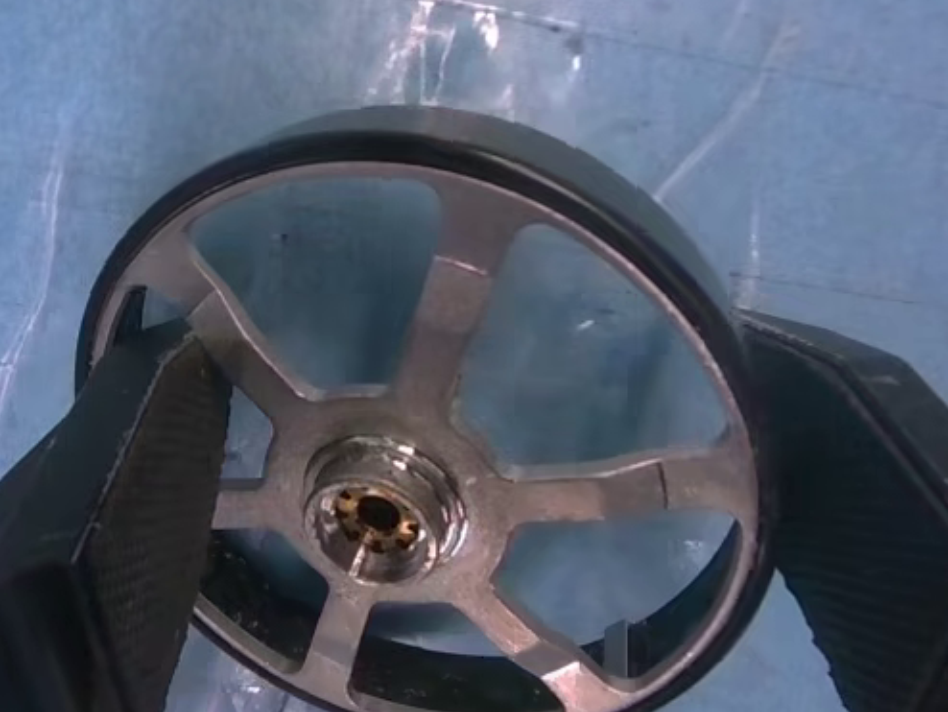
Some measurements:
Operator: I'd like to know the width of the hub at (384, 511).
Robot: 0.7 in.
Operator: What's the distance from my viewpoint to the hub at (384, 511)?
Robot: 3.6 in.
